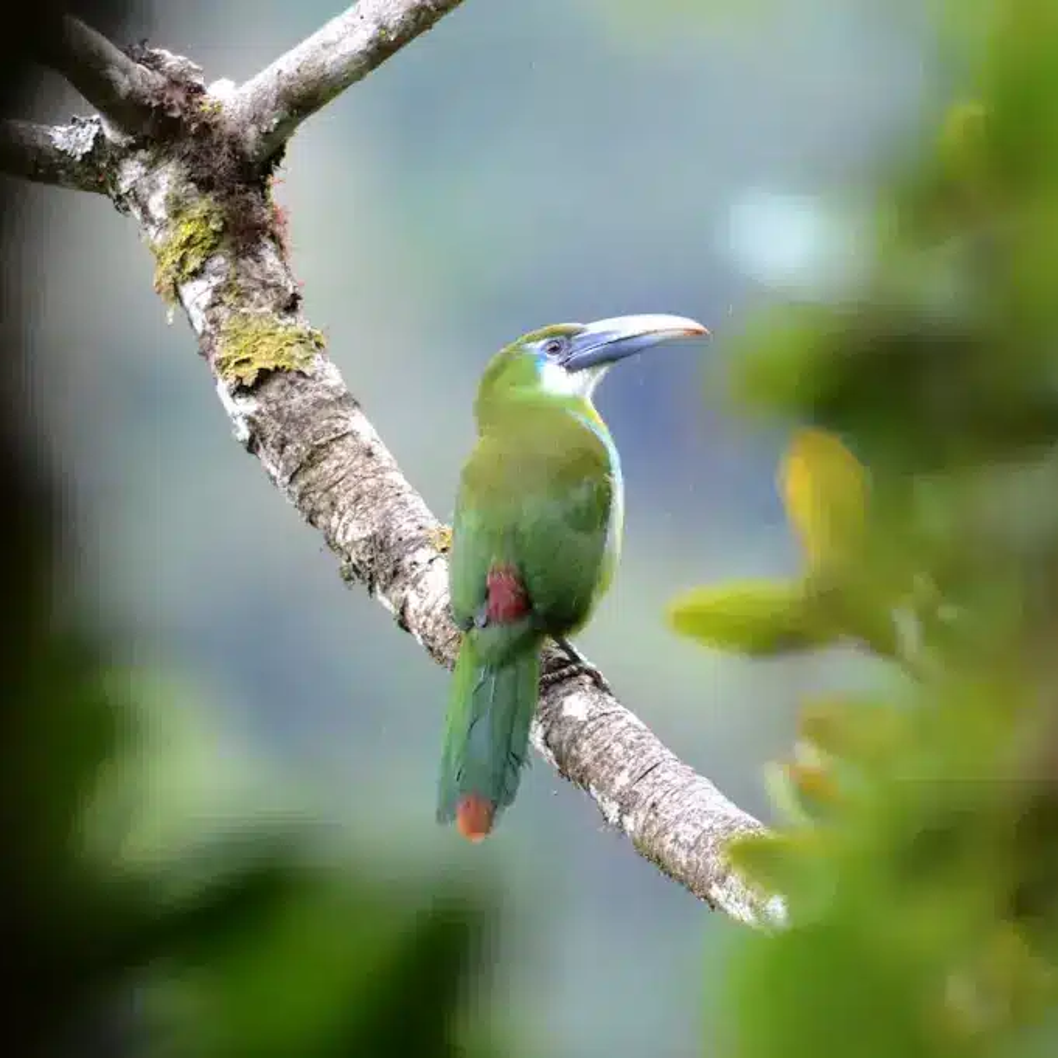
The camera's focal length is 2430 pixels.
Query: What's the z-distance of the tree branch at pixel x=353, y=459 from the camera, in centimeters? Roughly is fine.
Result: 122 centimeters.
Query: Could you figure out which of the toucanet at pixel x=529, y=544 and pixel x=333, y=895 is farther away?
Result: The toucanet at pixel x=529, y=544.
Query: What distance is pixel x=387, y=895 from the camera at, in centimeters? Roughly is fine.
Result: 54 centimeters.
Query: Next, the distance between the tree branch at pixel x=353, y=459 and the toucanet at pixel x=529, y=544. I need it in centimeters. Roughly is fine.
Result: 10 centimeters.
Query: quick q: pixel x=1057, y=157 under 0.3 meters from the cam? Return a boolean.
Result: False
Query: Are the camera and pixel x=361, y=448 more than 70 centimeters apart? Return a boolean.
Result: True
